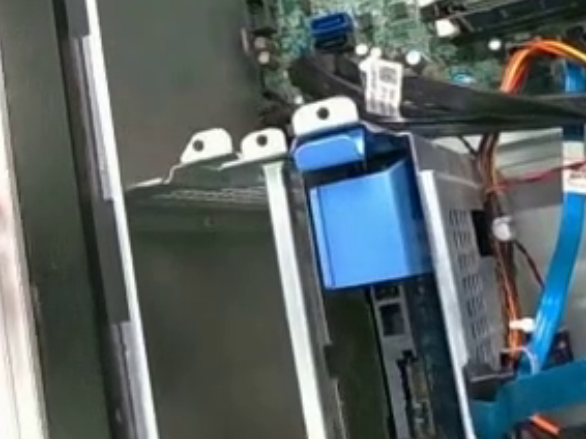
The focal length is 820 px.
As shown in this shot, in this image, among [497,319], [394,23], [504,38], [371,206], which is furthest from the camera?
[394,23]

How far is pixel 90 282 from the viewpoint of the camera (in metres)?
0.217

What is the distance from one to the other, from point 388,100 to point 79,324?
0.125 metres

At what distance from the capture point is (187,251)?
29.0cm

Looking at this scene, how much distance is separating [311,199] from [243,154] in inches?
0.99

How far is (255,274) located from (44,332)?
0.126 metres

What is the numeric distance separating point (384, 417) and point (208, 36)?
0.571ft

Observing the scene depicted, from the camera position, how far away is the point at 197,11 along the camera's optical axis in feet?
1.036

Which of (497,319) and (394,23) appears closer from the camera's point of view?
(497,319)

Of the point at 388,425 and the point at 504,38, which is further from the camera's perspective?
the point at 504,38

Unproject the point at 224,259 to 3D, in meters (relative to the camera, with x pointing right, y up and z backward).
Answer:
(-0.024, -0.015, -0.313)

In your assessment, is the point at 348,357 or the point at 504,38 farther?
the point at 504,38

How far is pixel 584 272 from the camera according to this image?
334 millimetres

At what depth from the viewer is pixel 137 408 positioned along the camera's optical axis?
0.716 feet

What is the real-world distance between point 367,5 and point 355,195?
173 millimetres

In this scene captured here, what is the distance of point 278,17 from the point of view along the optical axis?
1.220 ft

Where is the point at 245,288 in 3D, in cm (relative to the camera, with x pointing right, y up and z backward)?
(-1.7, -2.6, -32.6)

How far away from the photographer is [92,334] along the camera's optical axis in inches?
8.51

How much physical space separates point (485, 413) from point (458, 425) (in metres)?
0.021

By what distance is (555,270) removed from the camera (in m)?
0.273

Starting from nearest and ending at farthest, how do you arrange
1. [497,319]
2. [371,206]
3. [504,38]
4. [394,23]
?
[371,206], [497,319], [504,38], [394,23]

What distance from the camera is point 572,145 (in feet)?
0.908

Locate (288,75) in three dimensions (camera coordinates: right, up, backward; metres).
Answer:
(-0.001, 0.058, -0.332)
